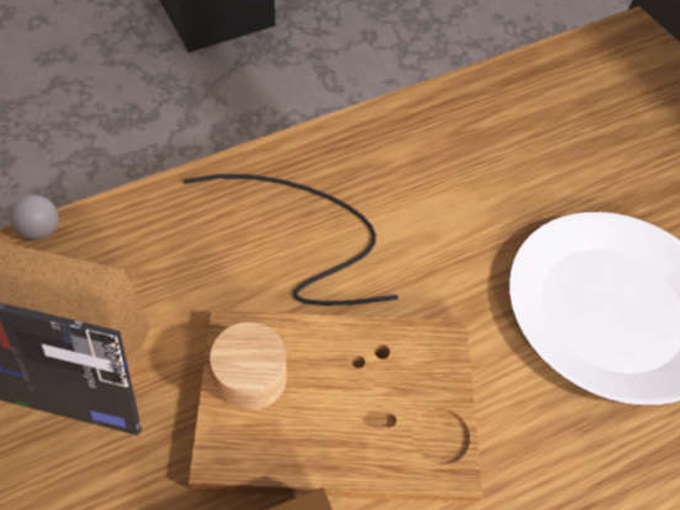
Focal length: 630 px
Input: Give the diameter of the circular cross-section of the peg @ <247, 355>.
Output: 5.3 centimetres.
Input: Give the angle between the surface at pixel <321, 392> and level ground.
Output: 0 degrees.
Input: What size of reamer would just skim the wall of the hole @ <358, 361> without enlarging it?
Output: 1.1 centimetres.
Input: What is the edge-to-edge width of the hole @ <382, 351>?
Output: 1.3 centimetres.
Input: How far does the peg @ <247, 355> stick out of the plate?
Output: 4.0 centimetres.
